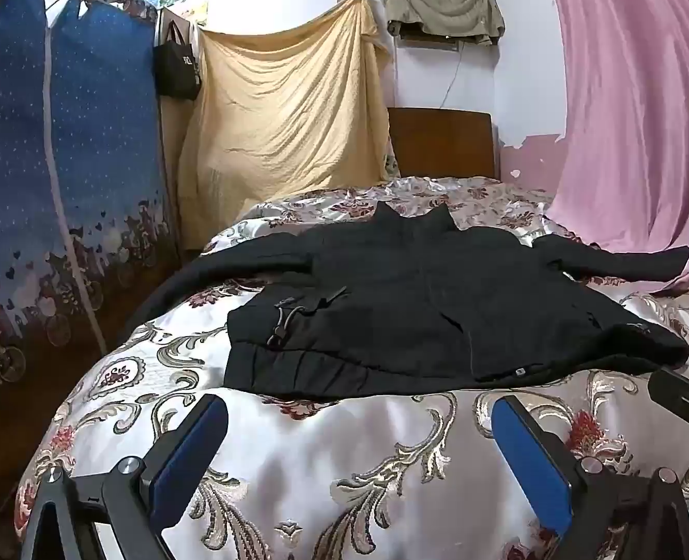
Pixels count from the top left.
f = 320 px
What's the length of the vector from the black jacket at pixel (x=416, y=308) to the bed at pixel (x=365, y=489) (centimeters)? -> 19.9 centimetres.
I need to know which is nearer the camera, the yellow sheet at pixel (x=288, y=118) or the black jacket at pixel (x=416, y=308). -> The black jacket.
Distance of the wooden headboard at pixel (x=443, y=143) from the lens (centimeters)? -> 187.9 centimetres.
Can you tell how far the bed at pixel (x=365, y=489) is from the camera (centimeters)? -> 13.8 centimetres.
